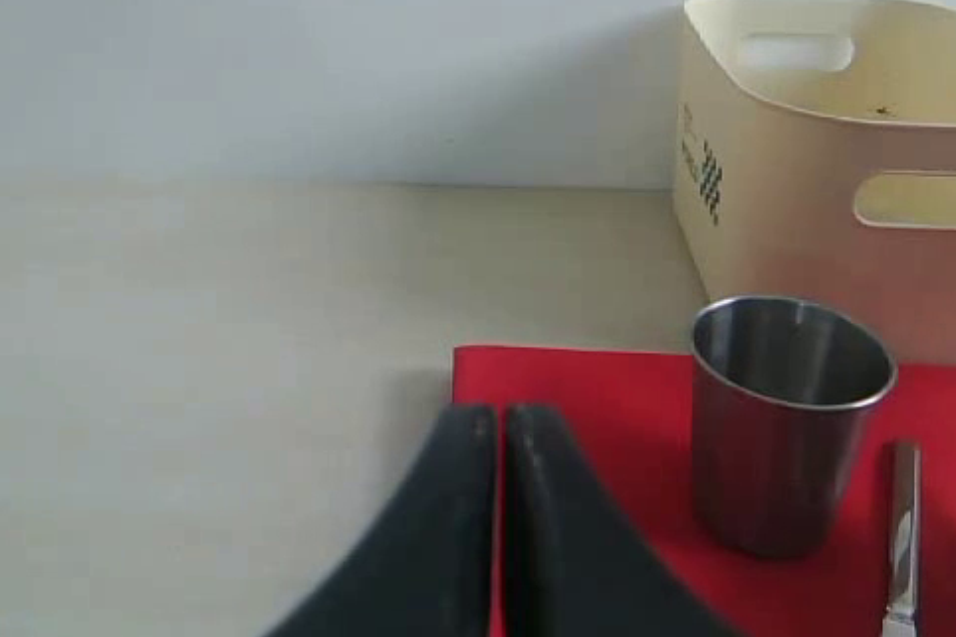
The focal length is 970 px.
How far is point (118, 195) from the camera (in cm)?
67.8
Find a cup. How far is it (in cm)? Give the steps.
Location: (782, 449)
Endpoints: (794, 300), (794, 558)
Span in the image = 558 - 300 = 258 px
Real span ~ 10.3 cm
Distance from the camera = focal length * real span / span in the image = 970 * 10.3 / 258 = 38.7 cm
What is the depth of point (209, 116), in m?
0.687
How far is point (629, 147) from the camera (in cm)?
70.0
